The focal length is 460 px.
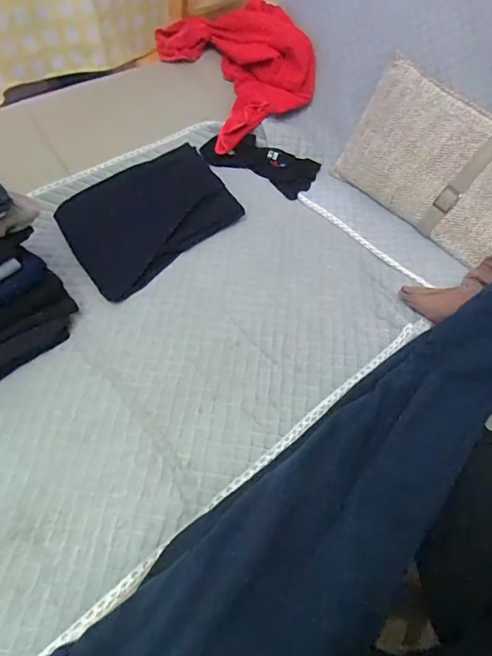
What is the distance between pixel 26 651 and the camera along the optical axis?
616 mm

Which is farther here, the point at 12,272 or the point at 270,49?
the point at 270,49

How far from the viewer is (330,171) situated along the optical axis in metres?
1.187

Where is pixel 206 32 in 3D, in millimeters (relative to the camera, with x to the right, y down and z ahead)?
(-111, -866, 1276)

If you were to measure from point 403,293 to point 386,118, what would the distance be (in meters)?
0.458

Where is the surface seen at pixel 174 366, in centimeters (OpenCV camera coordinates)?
(-12.2, 6.4, 84.4)

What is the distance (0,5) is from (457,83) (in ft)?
4.110

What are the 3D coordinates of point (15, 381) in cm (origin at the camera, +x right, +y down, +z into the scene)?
(-39.1, 8.5, 84.2)

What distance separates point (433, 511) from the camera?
0.568 m

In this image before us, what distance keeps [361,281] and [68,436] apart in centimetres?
62.0

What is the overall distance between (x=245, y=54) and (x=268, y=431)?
43.05 inches

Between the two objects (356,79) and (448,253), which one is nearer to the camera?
(448,253)

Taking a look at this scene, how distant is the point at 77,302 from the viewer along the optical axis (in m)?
0.936

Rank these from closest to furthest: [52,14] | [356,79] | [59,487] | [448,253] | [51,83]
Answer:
1. [59,487]
2. [448,253]
3. [356,79]
4. [52,14]
5. [51,83]

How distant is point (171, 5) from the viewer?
1477 millimetres

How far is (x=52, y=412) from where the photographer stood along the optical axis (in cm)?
80.3

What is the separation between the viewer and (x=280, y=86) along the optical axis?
1.240 meters

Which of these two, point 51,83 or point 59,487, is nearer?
point 59,487

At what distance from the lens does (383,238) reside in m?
1.025

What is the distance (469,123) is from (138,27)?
1.299 metres

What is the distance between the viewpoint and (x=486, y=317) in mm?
641

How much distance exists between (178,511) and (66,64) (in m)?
1.470

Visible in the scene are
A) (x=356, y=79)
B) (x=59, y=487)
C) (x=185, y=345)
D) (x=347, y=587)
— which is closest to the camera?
(x=347, y=587)
